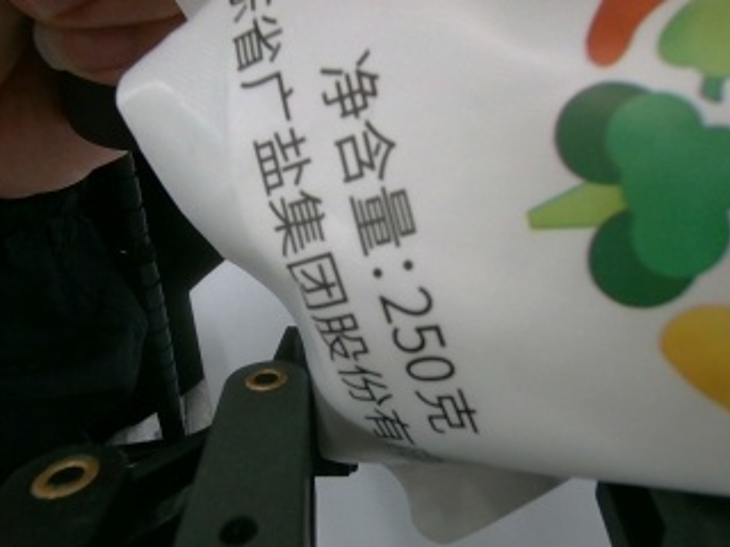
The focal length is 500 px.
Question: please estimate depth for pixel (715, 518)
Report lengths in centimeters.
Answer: About 5.6 centimeters.

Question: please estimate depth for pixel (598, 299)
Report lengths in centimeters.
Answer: About 5.1 centimeters.

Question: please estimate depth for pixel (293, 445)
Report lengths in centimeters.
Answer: About 7.0 centimeters.

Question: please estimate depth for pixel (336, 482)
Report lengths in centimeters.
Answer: About 20.9 centimeters.

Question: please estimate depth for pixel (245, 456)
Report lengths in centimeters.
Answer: About 6.8 centimeters.

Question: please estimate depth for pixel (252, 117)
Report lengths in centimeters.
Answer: About 6.2 centimeters.

